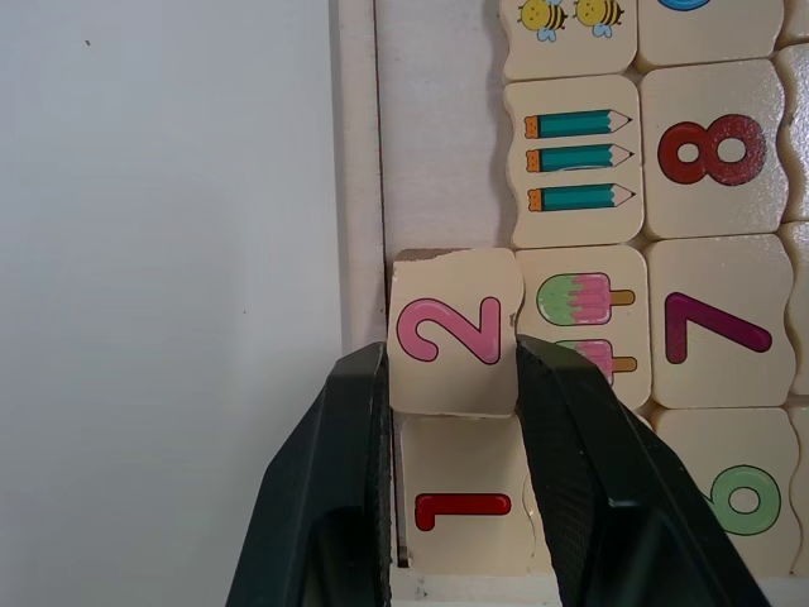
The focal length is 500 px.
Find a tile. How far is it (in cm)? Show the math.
Location: (714, 177)
Opposite edges: (710, 66), (718, 234)
Apparent size = √((718 - 710)² + (234 - 66)²) = 168 px
Physical size ≈ 3.5 cm
Distance = focal length · physical size / apparent size = 500 · 3.5 / 168 = 10.4 cm
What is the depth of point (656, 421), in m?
0.107
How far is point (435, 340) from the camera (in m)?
0.100
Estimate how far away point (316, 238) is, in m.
0.118
